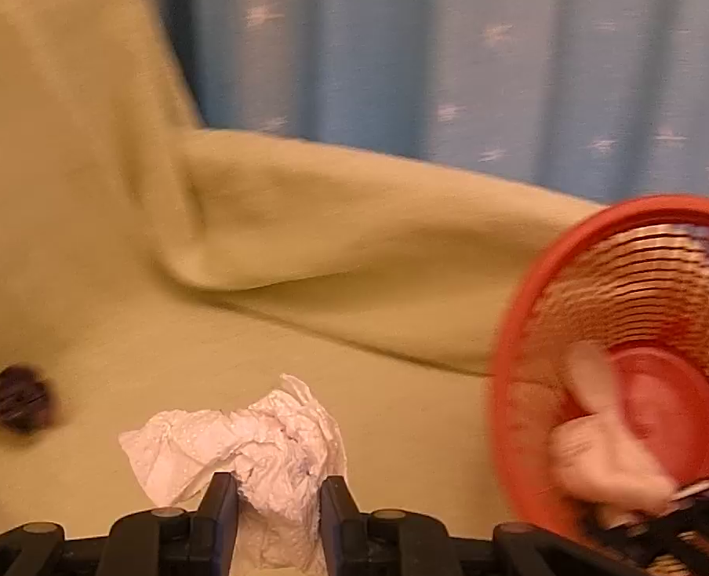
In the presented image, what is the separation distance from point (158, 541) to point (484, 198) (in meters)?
0.446

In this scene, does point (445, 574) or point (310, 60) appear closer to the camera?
point (445, 574)

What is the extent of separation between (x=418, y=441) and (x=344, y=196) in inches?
8.56

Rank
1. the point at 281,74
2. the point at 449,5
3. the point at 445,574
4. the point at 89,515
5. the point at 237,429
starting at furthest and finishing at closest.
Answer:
the point at 281,74 → the point at 449,5 → the point at 89,515 → the point at 237,429 → the point at 445,574

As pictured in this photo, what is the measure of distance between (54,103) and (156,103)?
0.389 feet

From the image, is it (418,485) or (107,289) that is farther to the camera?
(107,289)

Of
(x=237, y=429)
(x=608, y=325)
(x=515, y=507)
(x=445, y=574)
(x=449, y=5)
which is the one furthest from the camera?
(x=449, y=5)

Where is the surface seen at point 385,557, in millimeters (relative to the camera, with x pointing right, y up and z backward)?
(6, -45, -93)

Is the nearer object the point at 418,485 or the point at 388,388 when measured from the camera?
the point at 418,485

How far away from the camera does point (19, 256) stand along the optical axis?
386 mm

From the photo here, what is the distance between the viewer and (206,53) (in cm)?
61.4

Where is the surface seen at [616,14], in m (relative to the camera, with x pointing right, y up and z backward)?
(0.281, 0.287, -0.525)

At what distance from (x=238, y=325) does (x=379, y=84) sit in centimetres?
31.0

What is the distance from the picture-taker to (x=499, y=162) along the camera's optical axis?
58.8 cm

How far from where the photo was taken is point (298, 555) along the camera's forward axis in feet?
0.428

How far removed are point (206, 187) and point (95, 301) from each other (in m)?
0.153

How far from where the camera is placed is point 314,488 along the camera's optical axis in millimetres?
129

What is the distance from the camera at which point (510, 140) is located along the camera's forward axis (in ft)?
1.890

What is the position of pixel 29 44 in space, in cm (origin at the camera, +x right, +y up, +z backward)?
(-22.0, 17.8, -34.1)

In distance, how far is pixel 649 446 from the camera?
0.387m

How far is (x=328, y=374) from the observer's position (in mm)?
523

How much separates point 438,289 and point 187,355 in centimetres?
23.7

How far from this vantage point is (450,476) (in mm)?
425
